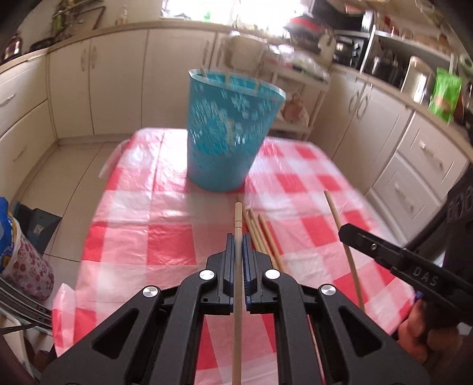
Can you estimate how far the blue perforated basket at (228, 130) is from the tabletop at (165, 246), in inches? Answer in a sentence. The actual distance between the tabletop at (165, 246) and the blue perforated basket at (228, 130) is close to 5.9 inches.
